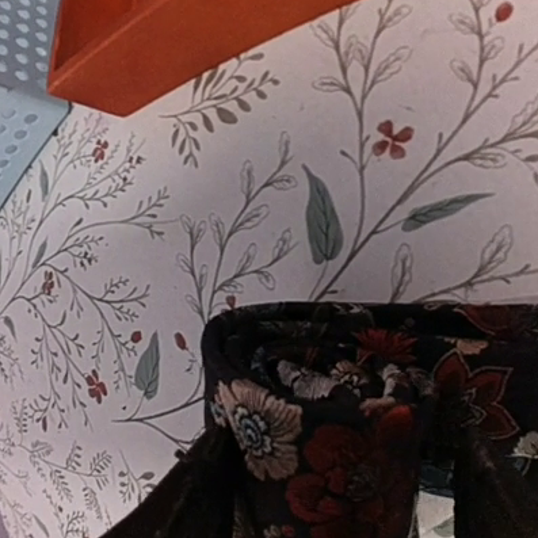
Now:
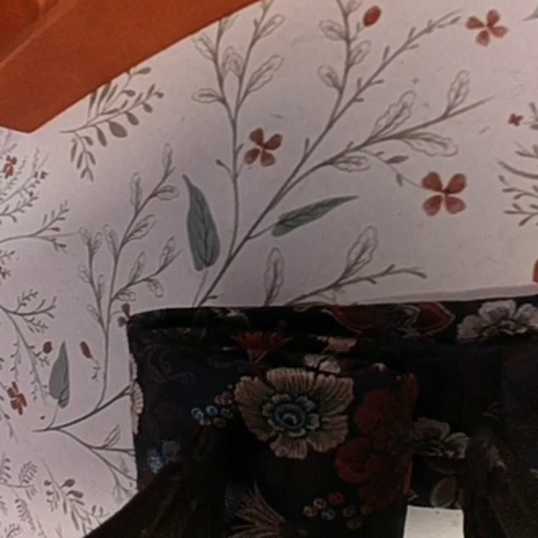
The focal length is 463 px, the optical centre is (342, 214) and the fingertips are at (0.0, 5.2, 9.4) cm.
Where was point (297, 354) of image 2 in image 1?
[422, 355]
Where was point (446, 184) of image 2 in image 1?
out of view
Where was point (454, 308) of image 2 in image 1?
out of view
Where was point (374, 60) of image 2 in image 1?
[509, 56]
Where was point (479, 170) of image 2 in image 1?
out of view
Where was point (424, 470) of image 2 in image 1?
out of view
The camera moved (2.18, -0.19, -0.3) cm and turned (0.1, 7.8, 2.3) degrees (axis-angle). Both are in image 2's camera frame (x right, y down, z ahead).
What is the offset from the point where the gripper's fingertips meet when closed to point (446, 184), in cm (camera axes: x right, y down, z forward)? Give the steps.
In image 1: out of view, so can't triangulate
Depth by eye ≈ 13.2 cm
Right of the camera = (x - centre x) * depth / focal length = (446 - 342) * 13.2 / 463 = 3.0 cm
Down from the camera = (y - centre y) * depth / focal length = (184 - 214) * 13.2 / 463 = -0.9 cm
Offset = (right, down, depth) - fingertips = (3.0, -0.9, 13.2) - (0.0, 5.2, 9.4) = (3.0, -6.1, 3.8) cm
Would closing now pinch that exact spot? no
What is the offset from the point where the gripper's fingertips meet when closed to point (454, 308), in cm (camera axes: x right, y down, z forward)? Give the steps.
In image 1: out of view, so can't triangulate
Depth by eye ≈ 12.1 cm
Right of the camera = (x - centre x) * depth / focal length = (454 - 342) * 12.1 / 463 = 2.9 cm
Down from the camera = (y - centre y) * depth / focal length = (308 - 214) * 12.1 / 463 = 2.5 cm
Offset = (right, down, depth) - fingertips = (2.9, 2.5, 12.1) - (0.0, 5.2, 9.4) = (2.9, -2.7, 2.7) cm
Would closing now pinch that exact spot? no
